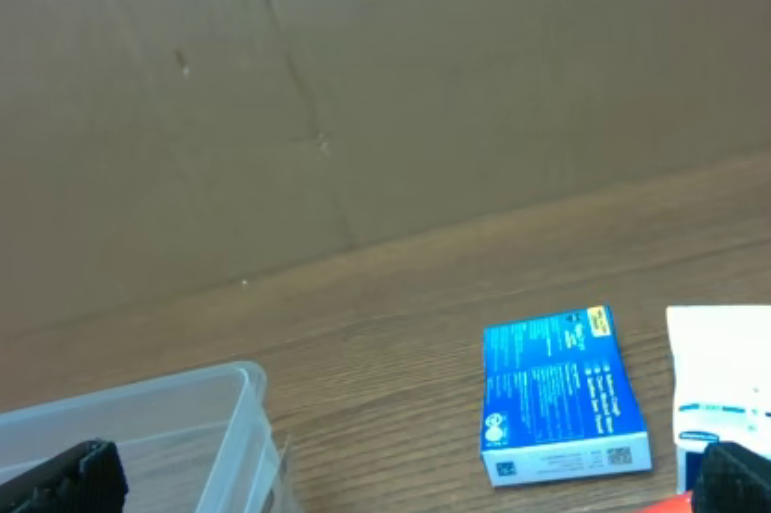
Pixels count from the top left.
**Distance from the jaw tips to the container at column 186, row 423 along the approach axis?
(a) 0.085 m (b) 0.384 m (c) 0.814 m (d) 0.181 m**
d

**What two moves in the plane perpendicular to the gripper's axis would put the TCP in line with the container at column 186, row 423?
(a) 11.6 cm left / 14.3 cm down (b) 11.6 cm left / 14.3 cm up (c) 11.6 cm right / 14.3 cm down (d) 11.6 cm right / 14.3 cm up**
a

